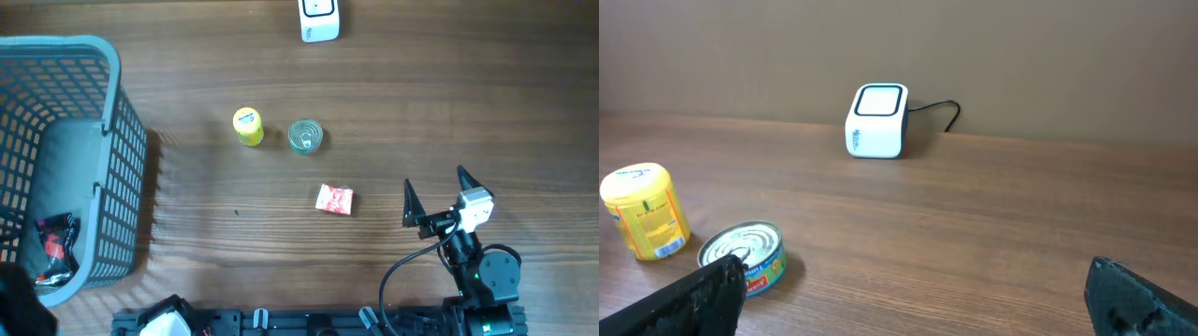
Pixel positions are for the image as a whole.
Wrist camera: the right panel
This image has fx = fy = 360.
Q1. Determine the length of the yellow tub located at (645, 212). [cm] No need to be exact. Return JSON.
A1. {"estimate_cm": 10}

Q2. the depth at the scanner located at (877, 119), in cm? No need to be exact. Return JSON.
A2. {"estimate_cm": 55}

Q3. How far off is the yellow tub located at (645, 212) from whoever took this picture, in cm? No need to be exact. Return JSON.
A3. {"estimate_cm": 34}

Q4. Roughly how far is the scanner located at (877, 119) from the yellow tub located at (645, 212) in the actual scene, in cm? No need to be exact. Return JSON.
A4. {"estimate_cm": 31}

